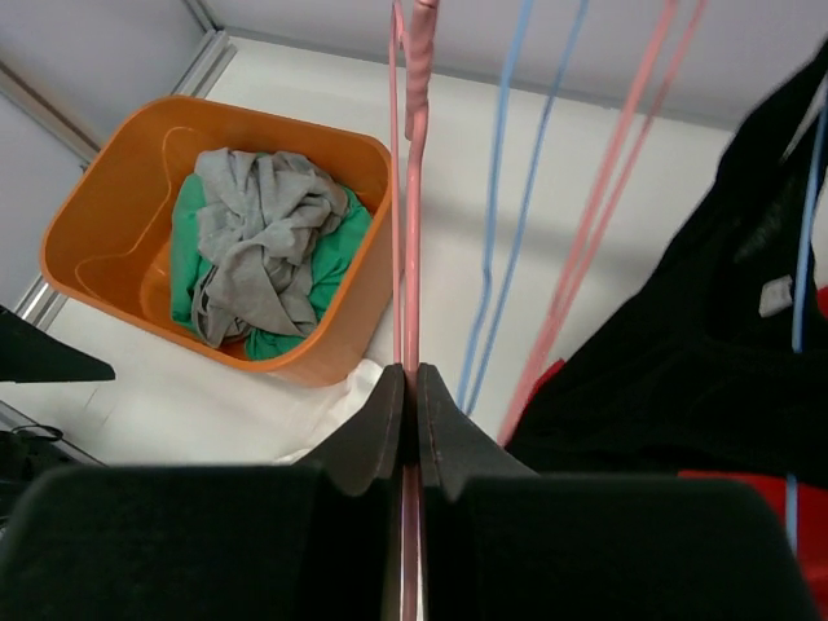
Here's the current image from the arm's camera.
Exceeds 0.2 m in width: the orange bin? yes
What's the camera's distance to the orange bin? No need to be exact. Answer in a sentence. In this image, the depth of the orange bin is roughly 0.64 m.
